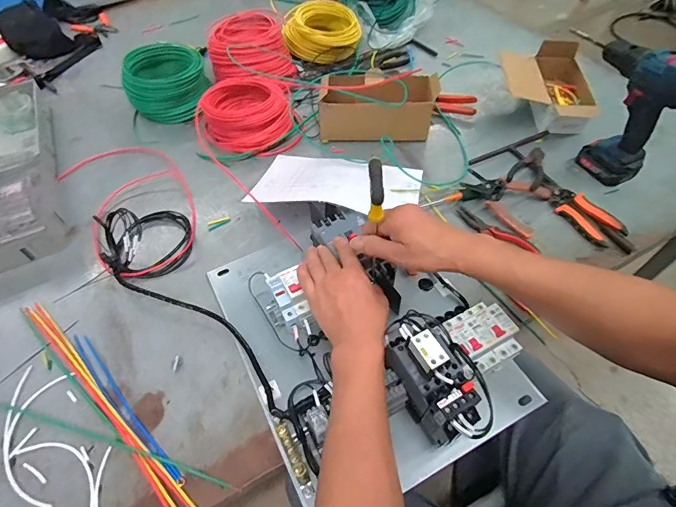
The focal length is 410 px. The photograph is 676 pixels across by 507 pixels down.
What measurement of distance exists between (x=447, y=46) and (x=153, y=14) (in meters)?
0.861

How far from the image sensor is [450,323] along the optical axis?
0.545m

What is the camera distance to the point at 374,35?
1.048 meters

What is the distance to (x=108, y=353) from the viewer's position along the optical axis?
1.922 ft

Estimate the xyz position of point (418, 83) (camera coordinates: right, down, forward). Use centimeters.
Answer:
(16.8, -35.5, 86.6)

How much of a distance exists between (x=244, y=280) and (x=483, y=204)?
0.431 metres

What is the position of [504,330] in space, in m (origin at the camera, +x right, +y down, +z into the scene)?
(0.204, 0.094, 0.510)

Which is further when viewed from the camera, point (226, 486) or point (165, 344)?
point (165, 344)

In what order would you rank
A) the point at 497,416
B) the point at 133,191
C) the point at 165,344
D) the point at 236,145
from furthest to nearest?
1. the point at 236,145
2. the point at 133,191
3. the point at 165,344
4. the point at 497,416

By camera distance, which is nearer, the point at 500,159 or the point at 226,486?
the point at 226,486

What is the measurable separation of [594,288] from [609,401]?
37.57 inches

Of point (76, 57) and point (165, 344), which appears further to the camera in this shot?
point (76, 57)

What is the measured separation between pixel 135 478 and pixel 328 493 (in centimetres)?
27.8

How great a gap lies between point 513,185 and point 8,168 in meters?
0.886

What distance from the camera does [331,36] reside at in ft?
3.260

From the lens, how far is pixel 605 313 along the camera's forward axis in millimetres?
419

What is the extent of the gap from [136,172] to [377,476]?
708mm

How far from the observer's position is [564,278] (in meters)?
0.440

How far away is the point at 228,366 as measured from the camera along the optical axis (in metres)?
0.569

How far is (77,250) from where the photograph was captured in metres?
0.719

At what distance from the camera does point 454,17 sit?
1135 mm

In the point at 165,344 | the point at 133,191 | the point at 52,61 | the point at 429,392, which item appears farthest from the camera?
the point at 52,61

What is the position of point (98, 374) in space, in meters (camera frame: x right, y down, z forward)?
(-0.334, 0.169, 0.567)
